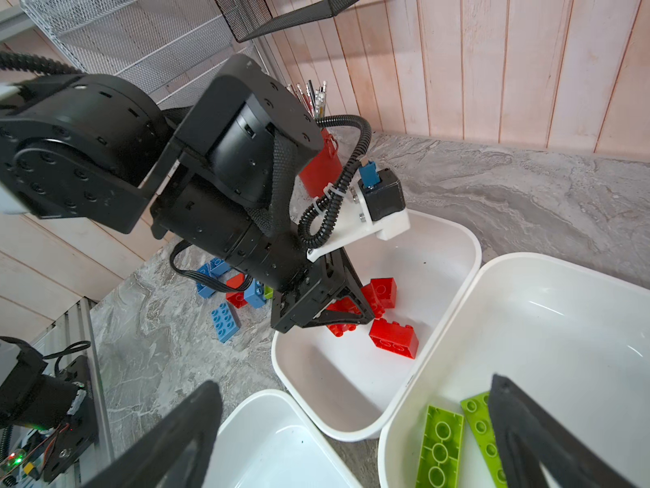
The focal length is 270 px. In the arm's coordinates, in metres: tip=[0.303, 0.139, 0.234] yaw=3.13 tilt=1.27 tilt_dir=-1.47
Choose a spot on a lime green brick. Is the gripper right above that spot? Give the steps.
Lime green brick: pixel (441, 446)
Going straight down, the gripper lands at: (429, 469)
Error right in the picture ≈ 0.014 m
Error up in the picture ≈ 0.014 m
Picture right, in the arm's axes = (cos(yaw), sin(yaw)) = (cos(3.13), sin(3.13)) = (-1.000, 0.012)
Picture up, in the arm's axes = (-sin(yaw), cos(yaw)) = (-0.012, -1.000)
Move = error right × picture right + error up × picture up = 0.014 × (-1.000, 0.012) + 0.014 × (-0.012, -1.000) = (-0.014, -0.014) m
Target = tip + move = (0.303, 0.139) + (-0.014, -0.014) = (0.289, 0.125) m
Distance to move = √((-0.014)² + (-0.014)²) = 0.01980 m
Lined up (within 0.02 m)? 0.01980 < 0.02, so yes
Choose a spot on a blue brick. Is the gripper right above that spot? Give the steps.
Blue brick: pixel (224, 319)
Going straight down, the gripper lands at: (429, 469)
Error right in the picture ≈ -0.287 m
Error up in the picture ≈ 0.193 m
Picture right, in the arm's axes = (cos(yaw), sin(yaw)) = (cos(3.13), sin(3.13)) = (-1.000, 0.012)
Picture up, in the arm's axes = (-sin(yaw), cos(yaw)) = (-0.012, -1.000)
Move = error right × picture right + error up × picture up = -0.287 × (-1.000, 0.012) + 0.193 × (-0.012, -1.000) = (0.285, -0.196) m
Target = tip + move = (0.303, 0.139) + (0.285, -0.196) = (0.588, -0.057) m
Distance to move = √(0.285² + (-0.196)²) = 0.346 m
Lined up (within 0.02 m)? 0.346 ≥ 0.02, so no
